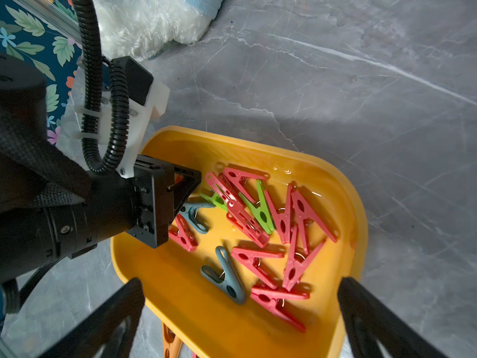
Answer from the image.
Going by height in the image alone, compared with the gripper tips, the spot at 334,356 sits lower.
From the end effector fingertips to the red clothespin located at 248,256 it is 11 centimetres.
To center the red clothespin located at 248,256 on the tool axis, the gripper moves 1 centimetre right and 7 centimetres down.
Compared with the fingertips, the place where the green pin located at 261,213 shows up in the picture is higher.
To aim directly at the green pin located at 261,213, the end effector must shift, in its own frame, down.
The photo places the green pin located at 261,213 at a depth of 21 centimetres.
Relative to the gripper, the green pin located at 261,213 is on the right.
